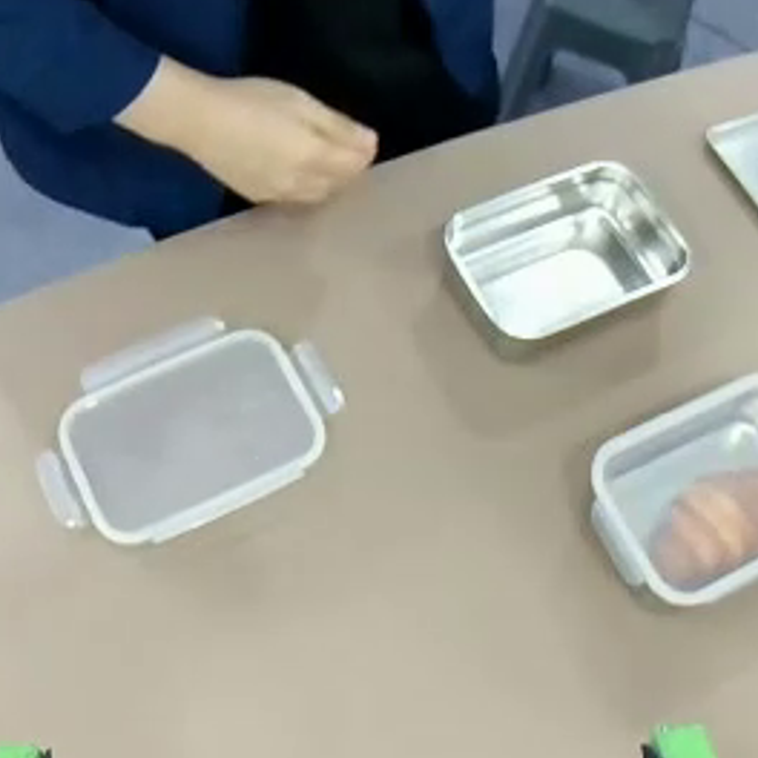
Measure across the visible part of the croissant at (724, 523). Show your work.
True size ≈ 6.8 cm
Endpoints: (697, 482), (748, 559)
Size in pixels = √((748 − 697)² + (559 − 482)²) = 92 px
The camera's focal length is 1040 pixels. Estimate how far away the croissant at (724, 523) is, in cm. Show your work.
Distance = focal length × true size ÷ size in pixels = 1040 × 6.8 ÷ 92 = 76.9 cm
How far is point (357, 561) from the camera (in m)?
0.750
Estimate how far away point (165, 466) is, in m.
0.769
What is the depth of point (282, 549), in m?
0.753
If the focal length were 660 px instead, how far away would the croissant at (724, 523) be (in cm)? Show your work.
Distance = focal length × true size ÷ size in pixels = 660 × 6.8 ÷ 92 = 48.8 cm
